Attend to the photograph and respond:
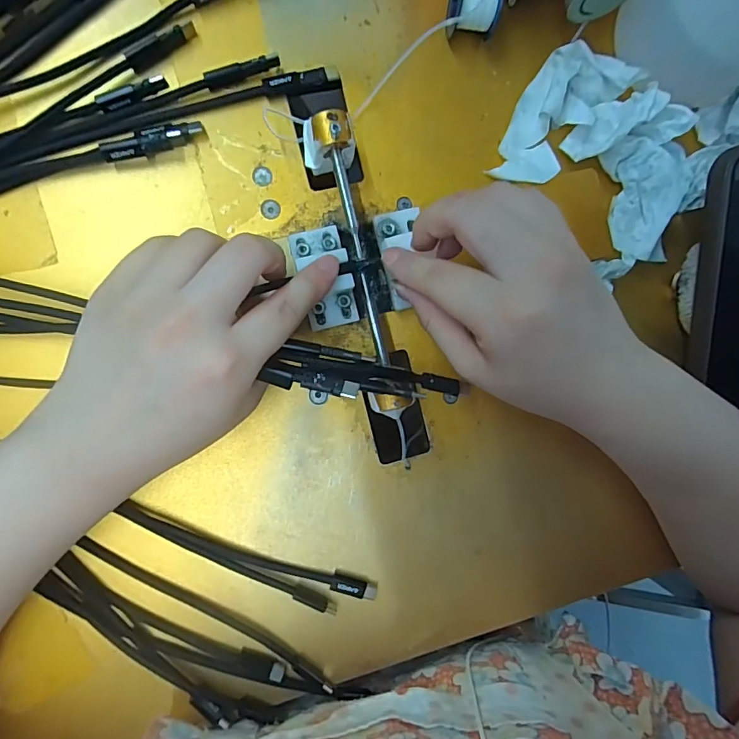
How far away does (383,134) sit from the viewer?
256 millimetres

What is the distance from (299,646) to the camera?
0.254m

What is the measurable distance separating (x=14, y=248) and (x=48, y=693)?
0.747 feet

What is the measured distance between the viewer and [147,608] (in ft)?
0.800

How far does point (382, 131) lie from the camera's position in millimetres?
256

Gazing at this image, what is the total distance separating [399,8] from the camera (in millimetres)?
254

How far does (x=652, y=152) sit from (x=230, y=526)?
1.005 feet

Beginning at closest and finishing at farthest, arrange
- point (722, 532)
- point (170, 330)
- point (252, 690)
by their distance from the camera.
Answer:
1. point (170, 330)
2. point (722, 532)
3. point (252, 690)

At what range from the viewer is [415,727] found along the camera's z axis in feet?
0.669

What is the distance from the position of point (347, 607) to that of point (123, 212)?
0.244 meters

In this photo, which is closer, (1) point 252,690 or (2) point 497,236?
(2) point 497,236

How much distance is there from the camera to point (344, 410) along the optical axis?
256 millimetres

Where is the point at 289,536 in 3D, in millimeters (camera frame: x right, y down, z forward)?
(-44, 92, 253)

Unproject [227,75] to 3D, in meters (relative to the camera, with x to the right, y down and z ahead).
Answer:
(-0.073, -0.151, 0.238)

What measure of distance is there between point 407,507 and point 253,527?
86 millimetres

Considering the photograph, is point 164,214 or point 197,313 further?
point 164,214

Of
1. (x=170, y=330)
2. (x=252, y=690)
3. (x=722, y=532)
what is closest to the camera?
(x=170, y=330)

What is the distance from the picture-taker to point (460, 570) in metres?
0.268

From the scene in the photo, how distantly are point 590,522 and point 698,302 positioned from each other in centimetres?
13.8

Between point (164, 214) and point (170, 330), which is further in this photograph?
point (164, 214)

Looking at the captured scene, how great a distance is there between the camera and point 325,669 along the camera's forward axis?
258 millimetres

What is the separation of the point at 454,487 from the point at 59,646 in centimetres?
22.4

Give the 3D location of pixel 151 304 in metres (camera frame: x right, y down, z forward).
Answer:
(-0.084, -0.025, 0.179)
